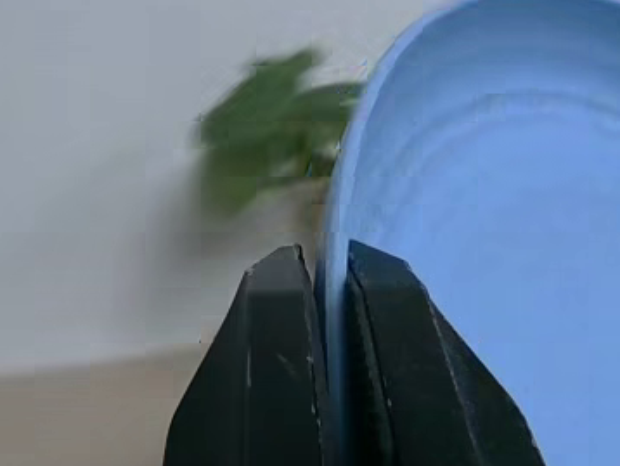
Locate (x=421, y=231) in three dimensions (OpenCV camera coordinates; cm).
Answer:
(2.1, 0.0, 13.3)

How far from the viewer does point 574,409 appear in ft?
0.433

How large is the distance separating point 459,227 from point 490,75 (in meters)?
0.039

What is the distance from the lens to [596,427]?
0.436ft

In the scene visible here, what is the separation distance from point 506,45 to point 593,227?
46 millimetres

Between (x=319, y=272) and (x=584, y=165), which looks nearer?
(x=319, y=272)

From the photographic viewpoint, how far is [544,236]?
6.00 inches

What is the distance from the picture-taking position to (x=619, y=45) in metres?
0.175

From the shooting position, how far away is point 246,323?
0.244 ft

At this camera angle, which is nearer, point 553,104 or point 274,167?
point 553,104

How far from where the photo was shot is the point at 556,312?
144 millimetres

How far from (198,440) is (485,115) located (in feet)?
0.372

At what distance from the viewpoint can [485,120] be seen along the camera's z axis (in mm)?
155

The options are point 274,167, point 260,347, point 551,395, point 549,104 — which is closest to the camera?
point 260,347

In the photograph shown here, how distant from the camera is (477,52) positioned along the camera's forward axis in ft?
0.499

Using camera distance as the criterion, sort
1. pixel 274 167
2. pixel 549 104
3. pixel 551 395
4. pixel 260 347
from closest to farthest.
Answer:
1. pixel 260 347
2. pixel 551 395
3. pixel 549 104
4. pixel 274 167

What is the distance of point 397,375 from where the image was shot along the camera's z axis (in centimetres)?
6.9

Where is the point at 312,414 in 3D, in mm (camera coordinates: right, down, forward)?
(0, 17, 65)

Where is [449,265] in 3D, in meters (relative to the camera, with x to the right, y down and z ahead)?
(0.026, 0.006, 0.134)

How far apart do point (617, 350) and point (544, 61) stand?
6.8 centimetres

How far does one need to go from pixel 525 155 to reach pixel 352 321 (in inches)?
3.79

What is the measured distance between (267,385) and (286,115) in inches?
16.51

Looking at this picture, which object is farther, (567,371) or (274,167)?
(274,167)
